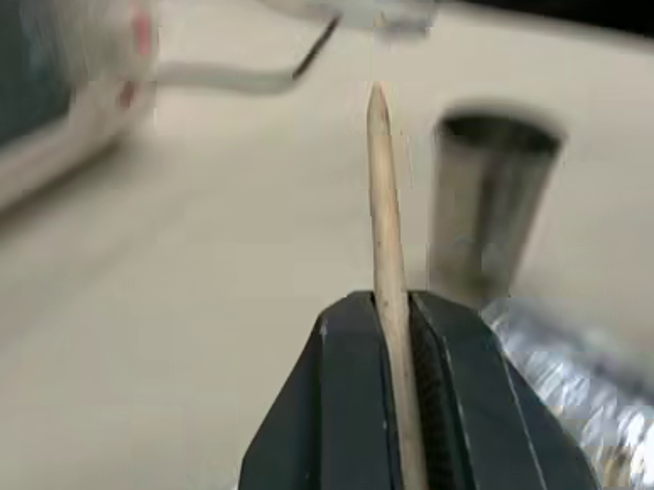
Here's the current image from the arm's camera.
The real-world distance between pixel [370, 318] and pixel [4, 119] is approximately 30.3 cm.
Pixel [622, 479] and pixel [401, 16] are 55.5 cm apart.
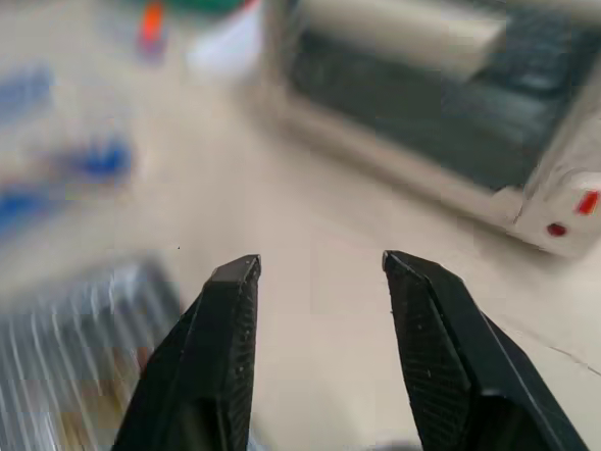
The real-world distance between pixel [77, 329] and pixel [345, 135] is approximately 26.6 cm.
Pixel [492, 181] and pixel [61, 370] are 33.2 cm apart.
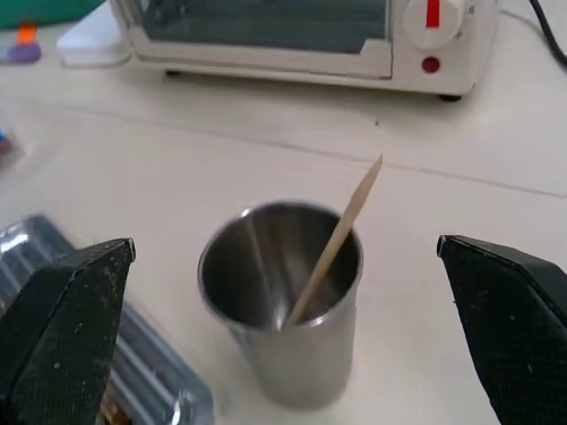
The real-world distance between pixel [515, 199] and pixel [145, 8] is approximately 35.1 cm.
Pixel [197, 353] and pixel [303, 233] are 9.7 cm apart.
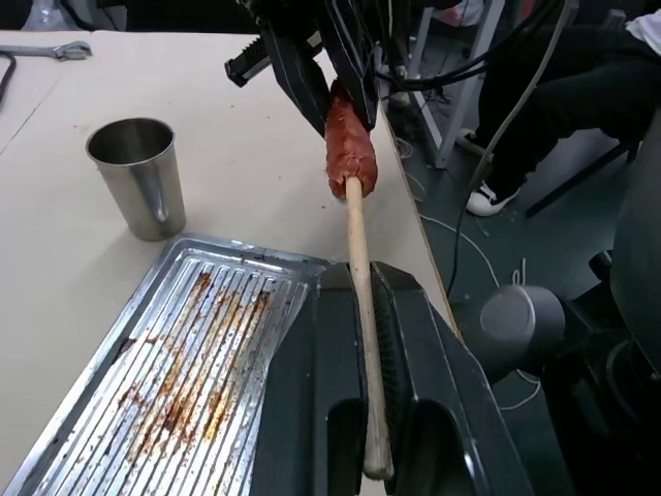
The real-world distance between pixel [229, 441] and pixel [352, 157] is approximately 19.9 cm.
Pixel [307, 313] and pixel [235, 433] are 21.4 cm apart.
